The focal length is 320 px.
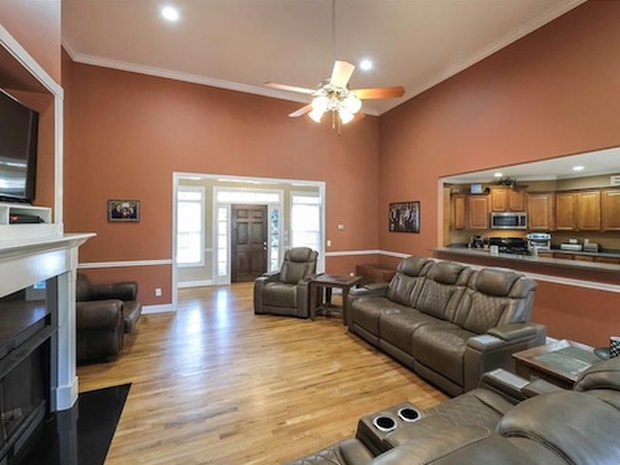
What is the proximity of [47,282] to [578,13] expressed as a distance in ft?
18.4

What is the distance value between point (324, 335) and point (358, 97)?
2960mm

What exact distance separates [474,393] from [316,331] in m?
2.75

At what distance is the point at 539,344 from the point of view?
8.57 ft

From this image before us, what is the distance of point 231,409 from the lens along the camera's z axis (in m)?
2.64

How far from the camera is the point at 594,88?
307cm

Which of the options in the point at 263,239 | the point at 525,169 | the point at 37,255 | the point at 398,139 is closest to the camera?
the point at 37,255

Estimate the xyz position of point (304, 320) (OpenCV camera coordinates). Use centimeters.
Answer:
(-5, 135, 490)

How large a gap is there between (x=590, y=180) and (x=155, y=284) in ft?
27.1

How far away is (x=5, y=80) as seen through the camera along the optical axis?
235cm

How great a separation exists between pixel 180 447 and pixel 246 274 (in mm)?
6122

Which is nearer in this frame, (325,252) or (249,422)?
(249,422)

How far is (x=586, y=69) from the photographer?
3.13m

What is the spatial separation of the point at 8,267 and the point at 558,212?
7.94m

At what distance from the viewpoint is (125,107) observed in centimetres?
521

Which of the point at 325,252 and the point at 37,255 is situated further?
the point at 325,252

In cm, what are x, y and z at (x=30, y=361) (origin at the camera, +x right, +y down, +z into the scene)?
(-196, 91, 243)

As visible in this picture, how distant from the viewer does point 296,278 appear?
5.44m

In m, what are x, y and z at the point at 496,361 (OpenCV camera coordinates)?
(1.49, 1.02, 2.39)

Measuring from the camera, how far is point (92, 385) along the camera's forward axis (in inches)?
121

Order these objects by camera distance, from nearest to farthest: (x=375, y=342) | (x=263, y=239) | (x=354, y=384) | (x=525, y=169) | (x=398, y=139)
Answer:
1. (x=354, y=384)
2. (x=375, y=342)
3. (x=525, y=169)
4. (x=398, y=139)
5. (x=263, y=239)

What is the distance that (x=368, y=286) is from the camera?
4.39 meters

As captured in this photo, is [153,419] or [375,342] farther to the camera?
[375,342]
